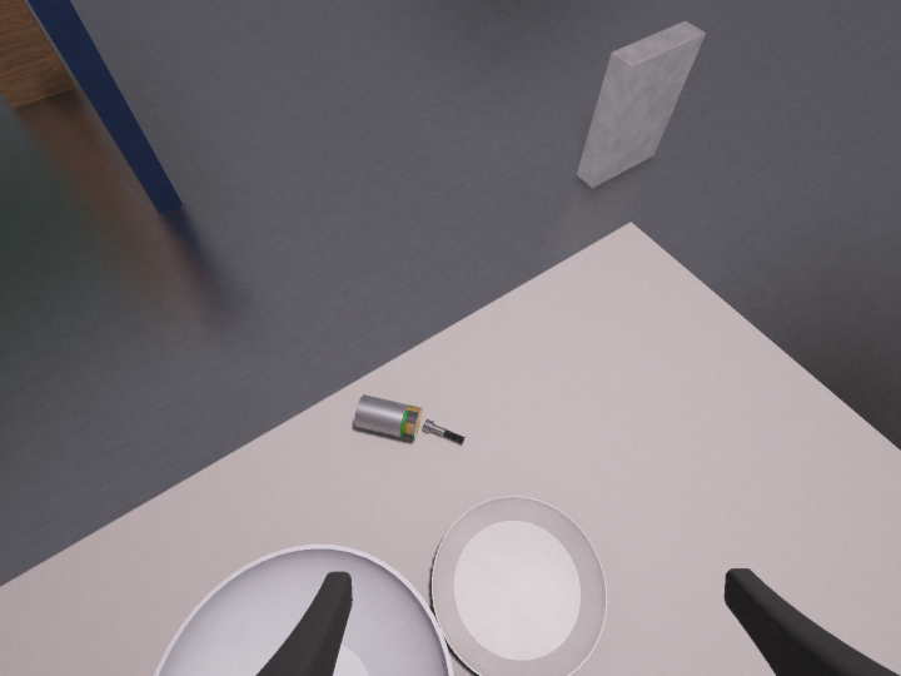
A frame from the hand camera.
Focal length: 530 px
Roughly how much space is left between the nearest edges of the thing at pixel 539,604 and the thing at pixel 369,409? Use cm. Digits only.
8.6
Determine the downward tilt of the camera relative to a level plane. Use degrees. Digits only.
58
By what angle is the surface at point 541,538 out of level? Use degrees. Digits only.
0
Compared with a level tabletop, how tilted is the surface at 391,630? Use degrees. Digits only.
38
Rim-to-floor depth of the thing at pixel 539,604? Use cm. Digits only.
1.3
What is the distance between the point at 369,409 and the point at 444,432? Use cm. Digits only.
7.9
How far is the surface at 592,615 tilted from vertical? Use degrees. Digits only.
55
